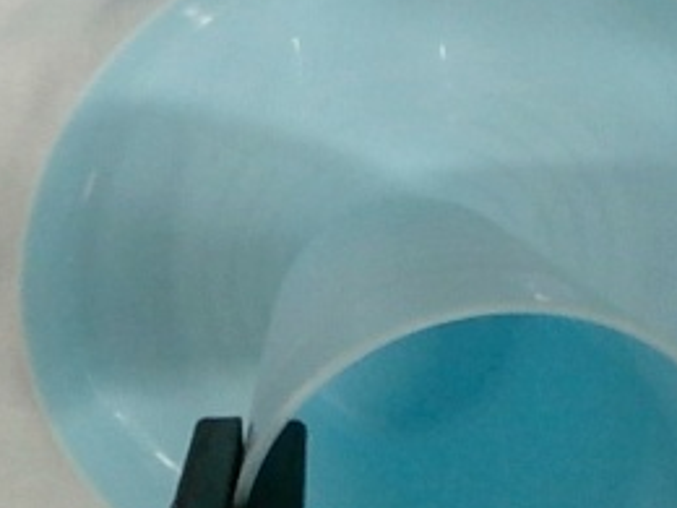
Q: Which one is more distant from the lens: the plate at (x=248, y=178) or the point at (x=634, y=498)? Tell me briefly.
A: The plate at (x=248, y=178) is further away.
Q: Give the depth of the point at (x=589, y=113) relative to the camera. Use cm. Tell me briefly.
A: Its depth is about 23.7 centimetres.
Q: Let me know the depth of the point at (x=50, y=355). Use cm. Tell me briefly.
A: Approximately 25.4 centimetres.
Q: Depth of the point at (x=298, y=201) from the viewer? Use cm. Tell me briefly.
A: I'd estimate 24.2 centimetres.
Q: Could you work out the distance between the plate at (x=248, y=178) and the point at (x=589, y=113)? Use cm. Tell me briefly.
A: Best guess: 8.2 centimetres.
Q: How far back from the lens is the point at (x=321, y=444)? Use cm. Tell me briefly.
A: 23.7 centimetres from the camera.
Q: Give the depth of the point at (x=456, y=97) relative to the camera. Use cm. Tell me briefly.
A: About 23.4 centimetres.
